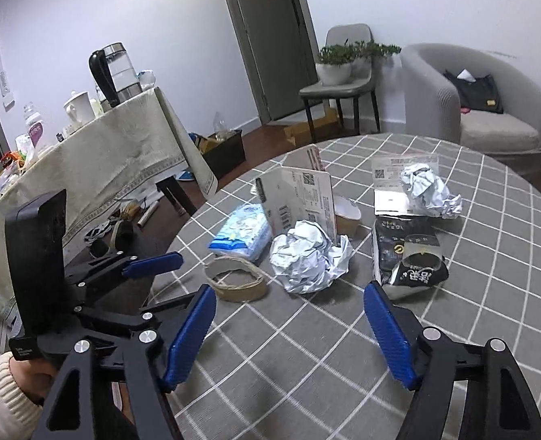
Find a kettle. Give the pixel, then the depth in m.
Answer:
(113, 71), 0.534 m

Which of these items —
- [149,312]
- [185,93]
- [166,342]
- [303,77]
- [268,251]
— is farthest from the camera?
[303,77]

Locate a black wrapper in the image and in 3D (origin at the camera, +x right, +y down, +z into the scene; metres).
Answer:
[409,256], at (0.092, 0.024, 0.146)

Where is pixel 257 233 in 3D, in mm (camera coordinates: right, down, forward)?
(-13, 13, 235)

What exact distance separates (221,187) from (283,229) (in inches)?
55.35

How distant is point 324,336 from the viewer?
15.9 centimetres

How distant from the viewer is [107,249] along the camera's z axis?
1.336 meters

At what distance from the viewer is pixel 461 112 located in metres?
0.785

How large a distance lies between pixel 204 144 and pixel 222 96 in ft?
2.659

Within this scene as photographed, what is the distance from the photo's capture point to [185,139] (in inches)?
28.74

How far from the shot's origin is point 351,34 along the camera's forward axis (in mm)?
1220

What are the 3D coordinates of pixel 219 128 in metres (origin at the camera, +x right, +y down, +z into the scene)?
(-0.377, -0.658, 1.696)

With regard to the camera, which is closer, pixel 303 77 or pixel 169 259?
pixel 169 259

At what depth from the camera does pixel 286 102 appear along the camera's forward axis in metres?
2.512

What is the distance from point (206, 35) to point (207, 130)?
0.932 m

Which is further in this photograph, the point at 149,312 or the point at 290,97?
the point at 290,97

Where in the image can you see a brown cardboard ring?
(235, 278)

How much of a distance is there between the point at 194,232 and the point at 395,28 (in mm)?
1643

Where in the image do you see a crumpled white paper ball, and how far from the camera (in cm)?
(310, 258), 17.3 cm

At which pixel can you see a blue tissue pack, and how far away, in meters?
(243, 231), 0.243 meters

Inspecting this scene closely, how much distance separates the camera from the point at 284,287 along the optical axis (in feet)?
0.672

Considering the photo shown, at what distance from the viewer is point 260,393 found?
0.448 feet

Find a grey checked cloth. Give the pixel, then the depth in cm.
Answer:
(492, 270), 14.3 cm
